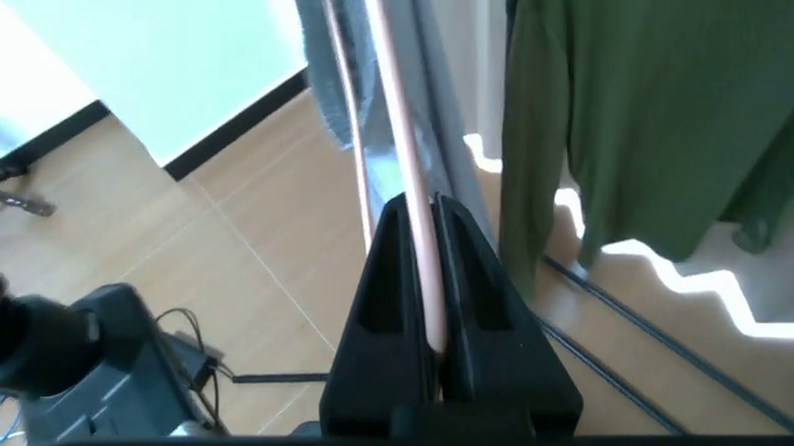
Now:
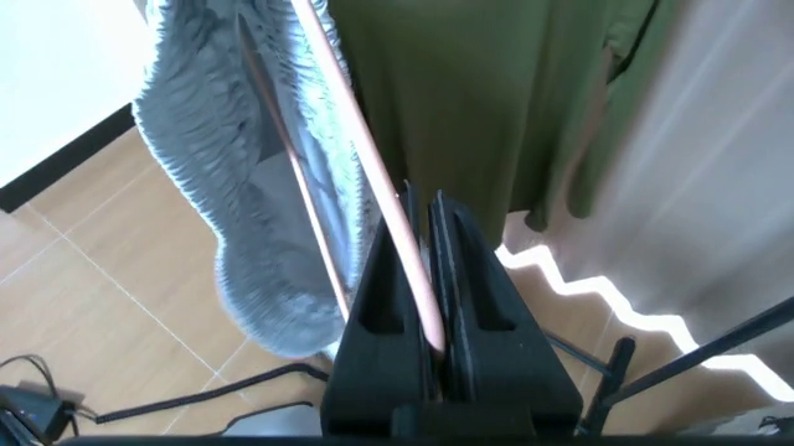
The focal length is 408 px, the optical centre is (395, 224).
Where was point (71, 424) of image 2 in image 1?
[212, 378]
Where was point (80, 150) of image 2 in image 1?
[235, 129]
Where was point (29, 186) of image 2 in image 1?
[193, 159]
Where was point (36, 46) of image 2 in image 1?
[211, 34]
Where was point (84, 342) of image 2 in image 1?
[227, 305]
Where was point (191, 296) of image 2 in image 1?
[321, 276]
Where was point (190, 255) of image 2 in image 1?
[322, 236]
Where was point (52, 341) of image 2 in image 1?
[202, 299]
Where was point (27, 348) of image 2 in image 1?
[183, 302]
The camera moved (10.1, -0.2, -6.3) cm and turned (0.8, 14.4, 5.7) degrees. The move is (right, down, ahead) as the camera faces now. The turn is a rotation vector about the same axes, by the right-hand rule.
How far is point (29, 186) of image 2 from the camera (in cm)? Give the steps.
Match in image 1: (193, 159)
Lens distortion: small
Corrected for the turn = (193, 159) rotated by (-0.8, -14.4, -5.7) degrees = (38, 183)
Disparity in x = 38 - 29 = 9 px, too small to triangulate
Depth ~ 149.5 cm
